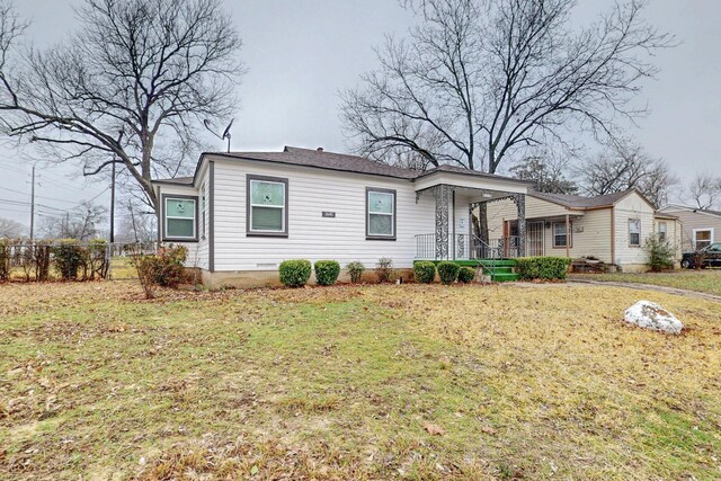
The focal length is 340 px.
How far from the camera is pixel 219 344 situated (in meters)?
4.26

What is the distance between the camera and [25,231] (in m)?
45.3

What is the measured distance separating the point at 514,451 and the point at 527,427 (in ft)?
1.32

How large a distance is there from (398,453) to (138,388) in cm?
232

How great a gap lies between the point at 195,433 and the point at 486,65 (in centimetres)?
1994

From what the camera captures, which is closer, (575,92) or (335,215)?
(335,215)

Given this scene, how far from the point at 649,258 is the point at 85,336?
2364cm

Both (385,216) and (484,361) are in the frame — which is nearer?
(484,361)

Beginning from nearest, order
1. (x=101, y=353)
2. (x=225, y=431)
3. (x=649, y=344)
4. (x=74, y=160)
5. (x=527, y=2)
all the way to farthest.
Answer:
(x=225, y=431) → (x=101, y=353) → (x=649, y=344) → (x=527, y=2) → (x=74, y=160)

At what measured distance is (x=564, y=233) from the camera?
754 inches

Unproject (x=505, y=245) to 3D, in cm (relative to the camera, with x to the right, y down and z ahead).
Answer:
(841, 26, 1977)

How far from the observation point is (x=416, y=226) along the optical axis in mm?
12117

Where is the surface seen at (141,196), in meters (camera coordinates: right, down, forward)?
(-16.77, -3.36, 26.05)

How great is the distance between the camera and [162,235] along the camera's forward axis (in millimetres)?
11922

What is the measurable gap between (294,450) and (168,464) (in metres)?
0.72

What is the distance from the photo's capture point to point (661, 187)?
3647cm

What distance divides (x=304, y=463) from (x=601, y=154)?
4107 centimetres

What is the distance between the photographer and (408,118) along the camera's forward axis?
768 inches

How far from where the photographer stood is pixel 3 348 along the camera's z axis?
152 inches

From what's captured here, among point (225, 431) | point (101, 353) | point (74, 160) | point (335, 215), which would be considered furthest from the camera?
point (74, 160)

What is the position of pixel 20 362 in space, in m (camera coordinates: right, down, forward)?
(-3.47, 1.24, 3.48)

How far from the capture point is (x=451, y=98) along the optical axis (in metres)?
18.6

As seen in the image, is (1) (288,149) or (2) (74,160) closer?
(1) (288,149)
